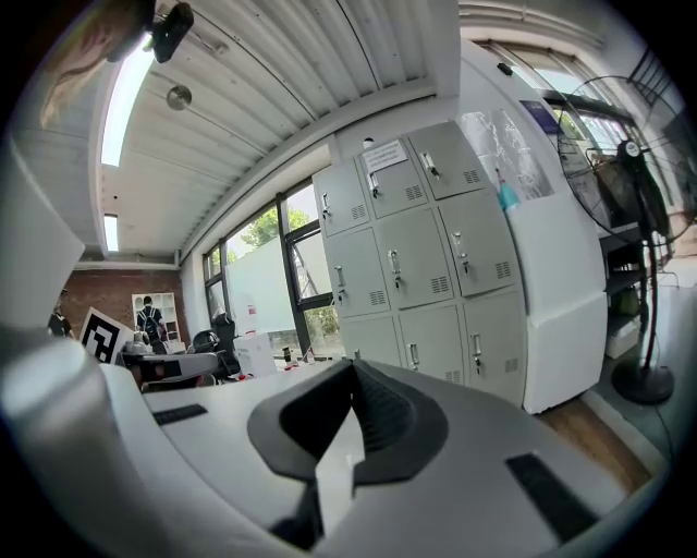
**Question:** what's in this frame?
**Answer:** A fisheye view of a bright room, with a dark gripper in the foreground, a bank of grey lockers, large windows and a black standing fan on the right.

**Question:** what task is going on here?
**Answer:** It's not clear; the gripper doesn't appear to be handling any obvious object.

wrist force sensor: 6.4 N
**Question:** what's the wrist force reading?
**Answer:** The wrist force sensor reads 6.4 N.

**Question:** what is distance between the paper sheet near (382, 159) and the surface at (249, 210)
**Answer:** 7.4 ft

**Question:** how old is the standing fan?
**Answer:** Can't tell from the photo.

